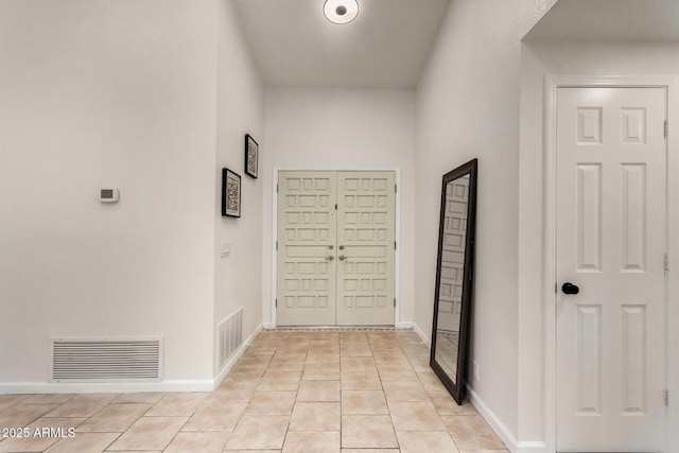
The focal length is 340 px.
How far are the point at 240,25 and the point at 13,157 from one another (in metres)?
2.23

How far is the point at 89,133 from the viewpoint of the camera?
2.62 meters

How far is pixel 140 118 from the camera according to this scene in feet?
8.61

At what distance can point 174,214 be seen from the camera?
2.63 meters

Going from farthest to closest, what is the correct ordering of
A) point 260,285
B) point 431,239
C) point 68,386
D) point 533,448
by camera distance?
point 260,285 → point 431,239 → point 68,386 → point 533,448

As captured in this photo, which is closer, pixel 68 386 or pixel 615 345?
pixel 615 345

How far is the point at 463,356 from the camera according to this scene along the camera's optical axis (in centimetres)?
242

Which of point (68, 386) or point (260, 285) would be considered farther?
point (260, 285)

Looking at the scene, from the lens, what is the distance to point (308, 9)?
3.17 meters

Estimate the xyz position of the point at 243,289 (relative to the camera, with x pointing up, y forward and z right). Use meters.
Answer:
(-0.66, 3.54, -1.02)

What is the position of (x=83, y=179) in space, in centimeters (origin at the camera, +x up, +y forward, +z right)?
(36, 262, -200)

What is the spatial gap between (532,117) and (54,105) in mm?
3392

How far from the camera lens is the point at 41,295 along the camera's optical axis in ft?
8.49

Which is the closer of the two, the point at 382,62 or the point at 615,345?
the point at 615,345

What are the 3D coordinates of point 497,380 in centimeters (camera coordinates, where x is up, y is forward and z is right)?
(-95, 207, 97)

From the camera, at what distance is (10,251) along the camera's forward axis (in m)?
2.58

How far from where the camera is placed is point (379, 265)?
4512mm

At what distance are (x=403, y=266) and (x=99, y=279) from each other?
3340mm

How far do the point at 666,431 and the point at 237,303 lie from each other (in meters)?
3.21

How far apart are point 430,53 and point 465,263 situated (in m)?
2.57

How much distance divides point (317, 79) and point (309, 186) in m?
1.39

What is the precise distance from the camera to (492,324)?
2.14 meters

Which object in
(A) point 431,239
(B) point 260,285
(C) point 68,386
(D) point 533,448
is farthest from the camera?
(B) point 260,285
